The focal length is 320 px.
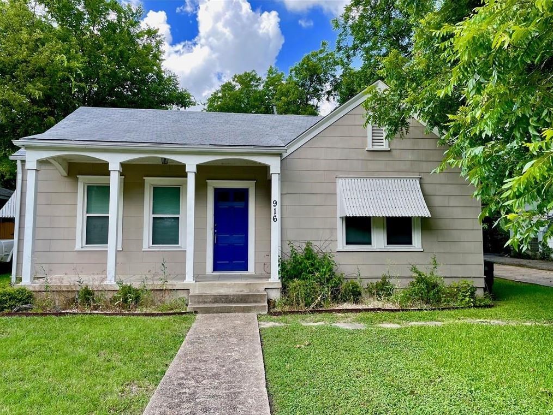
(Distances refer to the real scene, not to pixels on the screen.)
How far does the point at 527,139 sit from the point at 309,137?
4.07 metres

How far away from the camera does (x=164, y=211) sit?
7970 mm

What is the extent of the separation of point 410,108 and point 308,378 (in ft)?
17.6

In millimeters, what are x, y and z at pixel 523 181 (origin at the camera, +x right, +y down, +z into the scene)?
(2185, -229, 2791)

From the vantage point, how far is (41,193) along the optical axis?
24.9 ft

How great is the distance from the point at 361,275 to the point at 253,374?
437 cm

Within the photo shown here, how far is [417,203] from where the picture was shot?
7162 mm

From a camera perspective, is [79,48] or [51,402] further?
[79,48]

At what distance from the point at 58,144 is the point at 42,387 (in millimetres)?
4824

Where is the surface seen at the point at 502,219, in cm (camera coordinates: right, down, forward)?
(282, 15, 394)

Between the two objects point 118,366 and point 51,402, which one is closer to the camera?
point 51,402

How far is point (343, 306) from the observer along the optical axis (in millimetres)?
6494

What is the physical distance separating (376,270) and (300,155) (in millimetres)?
3192

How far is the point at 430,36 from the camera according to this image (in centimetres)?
617

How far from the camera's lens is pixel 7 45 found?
13.2 m

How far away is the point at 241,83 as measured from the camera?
24.3m

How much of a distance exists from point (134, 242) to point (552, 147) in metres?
7.87

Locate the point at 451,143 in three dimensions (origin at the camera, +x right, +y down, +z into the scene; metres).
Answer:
(4.08, -1.48, 7.37)

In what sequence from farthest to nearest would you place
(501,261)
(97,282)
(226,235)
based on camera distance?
(501,261) > (226,235) > (97,282)

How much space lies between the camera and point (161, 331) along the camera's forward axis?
4964mm

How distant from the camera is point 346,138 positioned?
749cm

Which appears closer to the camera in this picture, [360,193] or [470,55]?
[470,55]

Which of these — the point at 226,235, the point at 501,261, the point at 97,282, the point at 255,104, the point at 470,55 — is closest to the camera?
the point at 470,55
